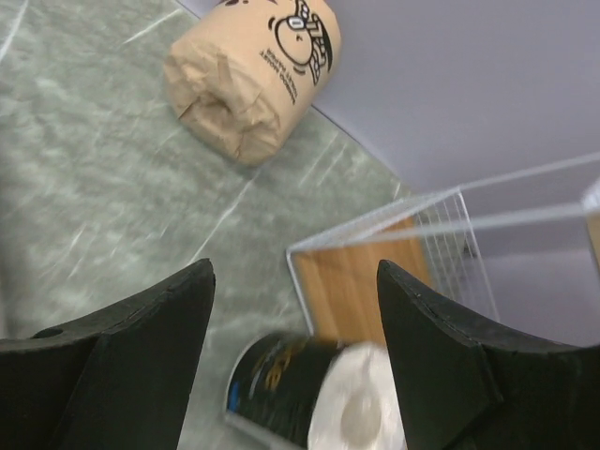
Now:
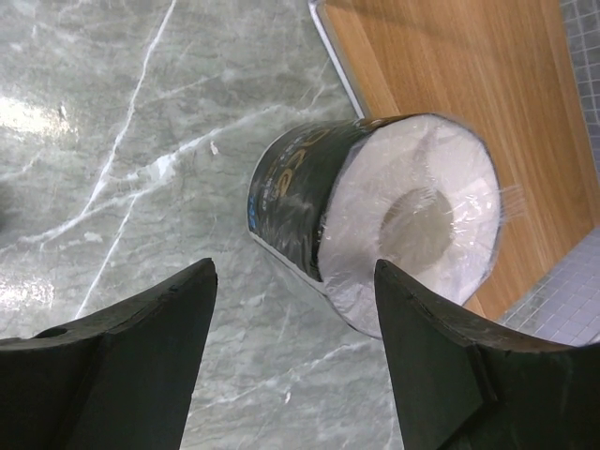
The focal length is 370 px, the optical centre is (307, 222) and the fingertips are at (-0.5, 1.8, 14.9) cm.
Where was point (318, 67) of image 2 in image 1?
[285, 291]
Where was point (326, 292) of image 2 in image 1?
out of view
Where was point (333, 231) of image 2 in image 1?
[317, 417]
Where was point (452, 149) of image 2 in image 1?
[382, 365]
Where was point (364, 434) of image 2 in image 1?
out of view
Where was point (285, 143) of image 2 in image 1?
[266, 347]
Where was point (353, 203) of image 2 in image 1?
[329, 400]
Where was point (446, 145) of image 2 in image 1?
[379, 363]
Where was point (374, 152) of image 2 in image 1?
[342, 366]
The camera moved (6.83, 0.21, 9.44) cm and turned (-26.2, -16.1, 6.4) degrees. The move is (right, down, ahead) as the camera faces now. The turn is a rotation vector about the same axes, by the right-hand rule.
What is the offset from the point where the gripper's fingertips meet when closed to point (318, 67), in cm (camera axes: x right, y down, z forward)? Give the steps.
In image 1: (285, 291)
Lens distortion: small
With the camera's turn undone = (285, 291) rotated by (26.2, 16.1, -6.4) degrees = (391, 113)
Parallax in x = 391 − 318 = 73 px
Pixels from centre = 391 − 307 = 84 px
Depth = (focal length × move right − pixels from centre × move ahead) ÷ parallax = (370 × 6.83 − 84 × 9.44) ÷ 73 = (2527.1 − 792.96) ÷ 73 = 1734.14 ÷ 73 = 23.8 cm
Right of the camera = (x − centre x) × depth ÷ focal length = (318 − 307) × 23.8 ÷ 370 = 0.7 cm
Down from the camera = (y − centre y) × depth ÷ focal length = (67 − 222) × 23.8 ÷ 370 = -10.0 cm
Offset = (right, down, depth) − fingertips = (0.7, -10.0, 23.8) − (-0.5, 1.8, 14.9) = (1.2, -11.8, 8.9) cm
If I closed now, would that point be between the fingertips? no
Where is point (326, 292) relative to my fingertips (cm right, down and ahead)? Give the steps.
In image 1: out of view, so can't triangulate
Estimated depth ≈ 14.4 cm
Right of the camera = (x − centre x) × depth ÷ focal length = (326 − 307) × 14.4 ÷ 370 = 0.7 cm
Down from the camera = (y − centre y) × depth ÷ focal length = (292 − 222) × 14.4 ÷ 370 = 2.7 cm
Offset = (right, down, depth) − fingertips = (0.7, 2.7, 14.4) − (-0.5, 1.8, 14.9) = (1.2, 0.9, -0.5) cm
If I closed now, would that point be between the fingertips? yes
